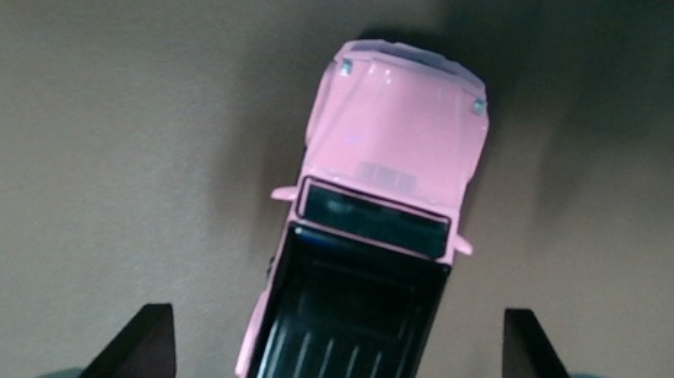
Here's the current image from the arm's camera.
The gap between the jaw tips and the pink jeep toy at [337, 336] is about 2.3 cm.
